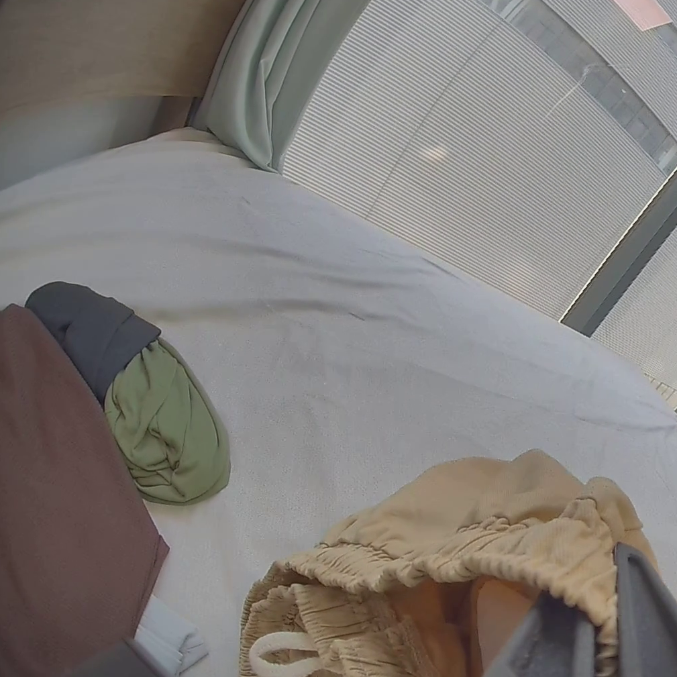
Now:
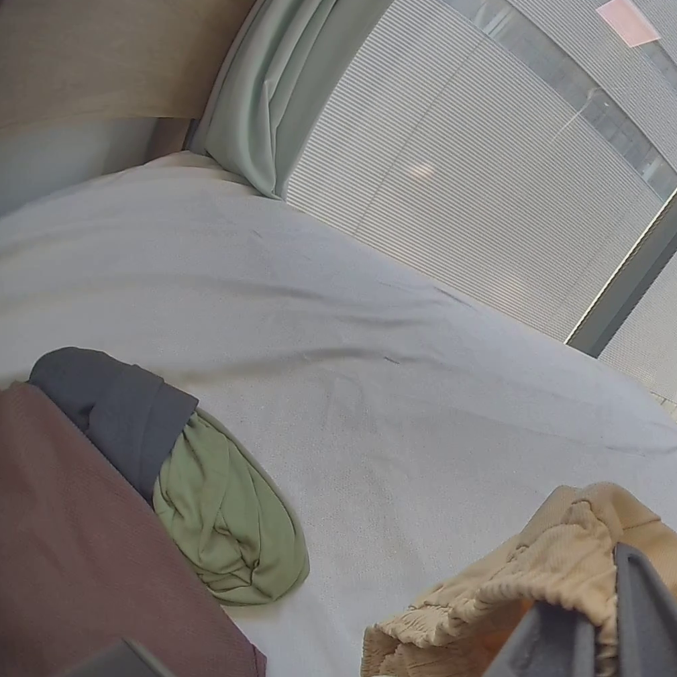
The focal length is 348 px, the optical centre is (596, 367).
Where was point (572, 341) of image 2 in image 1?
[566, 319]
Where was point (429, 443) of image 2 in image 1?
[376, 390]
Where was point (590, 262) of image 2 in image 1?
[586, 239]
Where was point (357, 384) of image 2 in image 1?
[316, 333]
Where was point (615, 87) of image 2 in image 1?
[612, 63]
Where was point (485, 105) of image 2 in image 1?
[479, 80]
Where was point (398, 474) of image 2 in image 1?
[336, 414]
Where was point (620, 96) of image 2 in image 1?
[618, 72]
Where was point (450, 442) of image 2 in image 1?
[399, 392]
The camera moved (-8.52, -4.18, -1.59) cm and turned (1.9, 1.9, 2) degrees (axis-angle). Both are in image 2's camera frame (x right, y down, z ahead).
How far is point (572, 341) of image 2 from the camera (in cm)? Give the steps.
Same point in image 1: (566, 319)
Lens distortion: small
With the camera's turn undone = (566, 319) rotated by (-1.9, -1.9, -2) degrees = (553, 332)
Shift in x = 553 - 572 = -19 px
Pixels from centre = 553 - 596 = -43 px
Depth = (focal length * move right - pixels from centre * move ahead) / shift = (348 * (-8.52) - (-43) * (-1.59)) / (-19) = (-2964.96 - 68.37) / (-19) = -3033.33 / (-19) = 159.6 cm
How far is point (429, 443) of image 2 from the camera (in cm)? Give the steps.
Same point in image 1: (376, 390)
Lens distortion: too large to triangulate
Depth: about 40.9 cm
